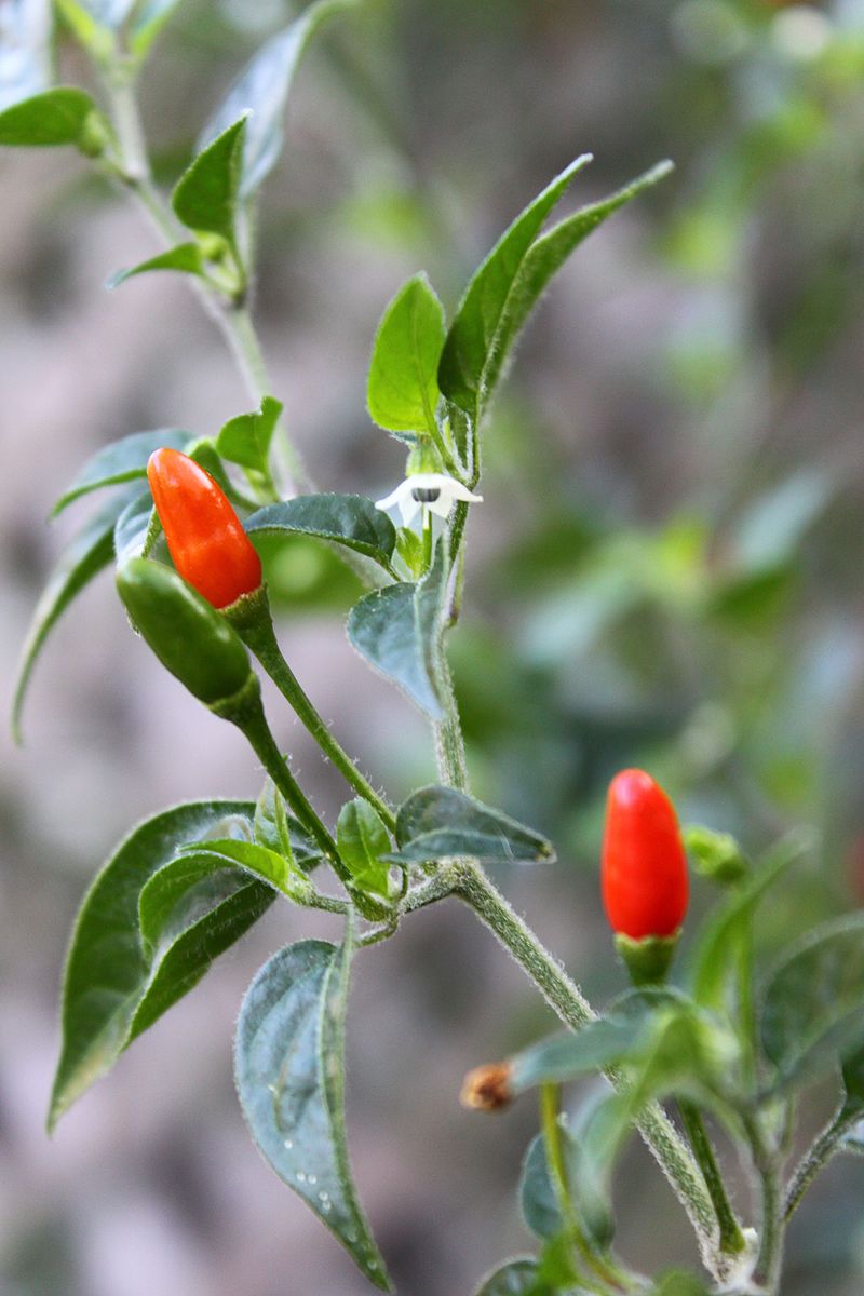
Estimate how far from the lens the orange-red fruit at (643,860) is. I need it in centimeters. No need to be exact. 17 centimeters.
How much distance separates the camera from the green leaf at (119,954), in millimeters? The depth is 193 millimeters.
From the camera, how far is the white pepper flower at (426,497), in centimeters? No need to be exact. Depth: 18 centimeters.
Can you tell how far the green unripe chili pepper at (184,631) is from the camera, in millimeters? That's 164 millimeters.
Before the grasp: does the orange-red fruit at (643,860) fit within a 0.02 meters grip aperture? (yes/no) Yes
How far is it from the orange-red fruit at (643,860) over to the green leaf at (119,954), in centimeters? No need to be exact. Close to 5 centimeters.
